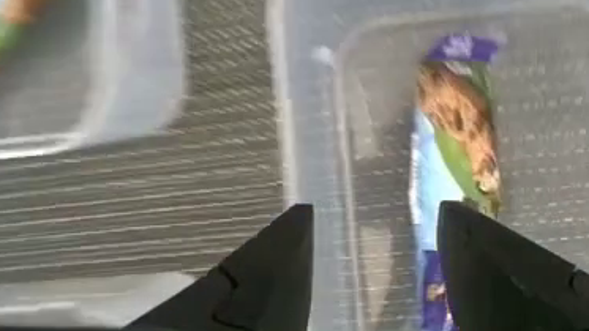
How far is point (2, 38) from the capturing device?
0.763 feet

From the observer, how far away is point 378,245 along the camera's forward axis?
0.229 meters

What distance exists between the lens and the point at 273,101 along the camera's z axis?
235 millimetres

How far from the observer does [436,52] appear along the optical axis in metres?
0.211

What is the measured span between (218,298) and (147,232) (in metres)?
0.192

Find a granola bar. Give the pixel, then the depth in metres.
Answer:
[453,180], 0.203 metres

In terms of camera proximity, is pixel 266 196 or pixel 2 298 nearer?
pixel 266 196

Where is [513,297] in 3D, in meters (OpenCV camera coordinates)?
(0.030, 0.018, 0.069)

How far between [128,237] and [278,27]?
0.144 metres

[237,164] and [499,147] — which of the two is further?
[237,164]

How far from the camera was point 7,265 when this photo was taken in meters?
0.261

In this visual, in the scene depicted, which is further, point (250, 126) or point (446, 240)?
point (250, 126)

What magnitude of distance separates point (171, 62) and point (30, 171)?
90 millimetres

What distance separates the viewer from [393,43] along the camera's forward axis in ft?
0.734

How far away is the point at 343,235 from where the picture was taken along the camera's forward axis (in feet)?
0.762

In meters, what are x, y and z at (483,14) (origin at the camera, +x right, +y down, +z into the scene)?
(0.083, -0.066, 0.217)

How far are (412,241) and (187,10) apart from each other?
0.150m

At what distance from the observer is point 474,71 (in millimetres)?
206
